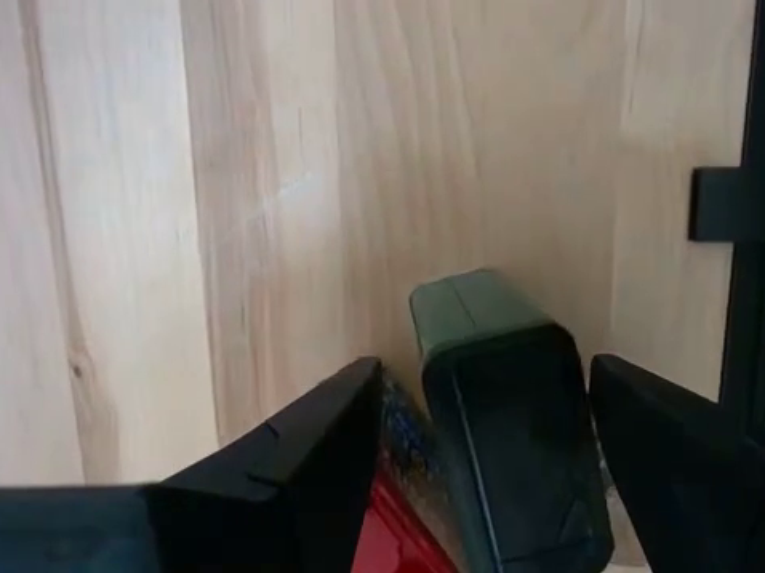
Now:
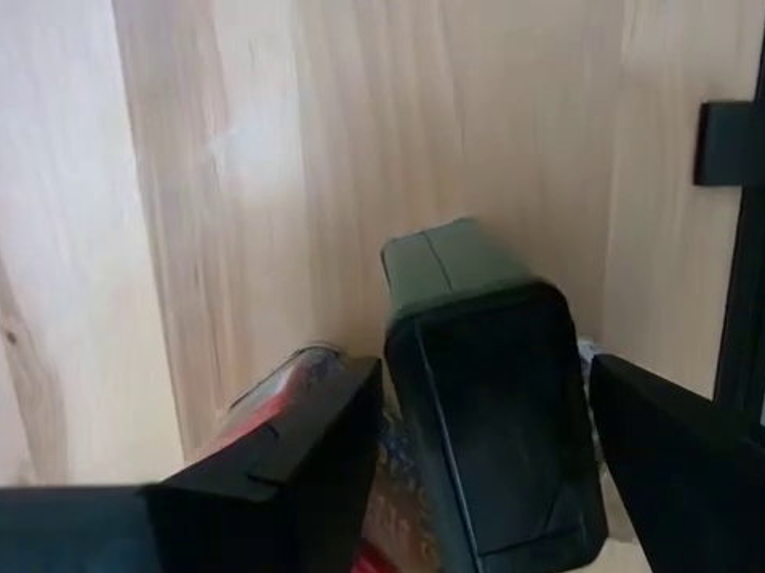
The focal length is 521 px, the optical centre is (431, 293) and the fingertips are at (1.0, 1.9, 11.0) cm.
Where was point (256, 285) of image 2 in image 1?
[296, 324]
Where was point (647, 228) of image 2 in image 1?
[647, 277]
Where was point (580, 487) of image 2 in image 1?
[589, 503]
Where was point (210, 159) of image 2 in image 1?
[261, 216]
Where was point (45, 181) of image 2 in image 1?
[119, 236]
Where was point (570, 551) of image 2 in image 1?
[582, 561]
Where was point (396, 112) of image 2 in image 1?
[423, 179]
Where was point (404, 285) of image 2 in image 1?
[431, 327]
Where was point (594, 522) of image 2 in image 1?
[602, 534]
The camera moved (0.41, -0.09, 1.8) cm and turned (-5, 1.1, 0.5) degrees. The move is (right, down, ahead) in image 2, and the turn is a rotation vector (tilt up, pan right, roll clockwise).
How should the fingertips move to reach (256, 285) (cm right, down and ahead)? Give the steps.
Same point in image 1: (296, 324)
Lens distortion: small
Without the rotation = (296, 324) rotated by (5, -1.1, -0.5) degrees = (286, 280)
Shift in x = 286 - 256 = 30 px
Pixels from centre = 286 - 431 = -145 px
Depth = (focal length * move right - pixels from centre * move ahead) / shift = (521 * 0.41 - (-145) * 1.8) / 30 = (213.61 - (-261)) / 30 = 474.61 / 30 = 15.8 cm
Right of the camera = (x - centre x) * depth / focal length = (256 - 431) * 15.8 / 521 = -5.3 cm
Down from the camera = (y - centre y) * depth / focal length = (285 - 293) * 15.8 / 521 = -0.2 cm
From the fingertips = (right, down, depth) - fingertips = (-5.3, -0.2, 15.8) - (1.0, 1.9, 11.0) = (-6.3, -2.1, 4.8) cm
Between the fingers? no
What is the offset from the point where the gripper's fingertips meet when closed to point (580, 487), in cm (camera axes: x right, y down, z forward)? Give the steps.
Same point in image 1: (589, 503)
Lens distortion: small
Without the rotation = (589, 503) rotated by (5, -1.1, -0.5) degrees = (575, 450)
Shift in y = 450 - 487 = -37 px
Pixels from centre = 450 - 293 = 157 px
Depth = (focal length * move down - pixels from centre * move ahead) / shift = (521 * (-0.09) - 157 * 1.8) / (-37) = (-46.89 - 282.6) / (-37) = -329.49 / (-37) = 8.9 cm
Right of the camera = (x - centre x) * depth / focal length = (580 - 431) * 8.9 / 521 = 2.5 cm
Down from the camera = (y - centre y) * depth / focal length = (487 - 293) * 8.9 / 521 = 3.3 cm
From the fingertips = (right, down, depth) - fingertips = (2.5, 3.3, 8.9) - (1.0, 1.9, 11.0) = (1.5, 1.4, -2.1) cm
Between the fingers? yes
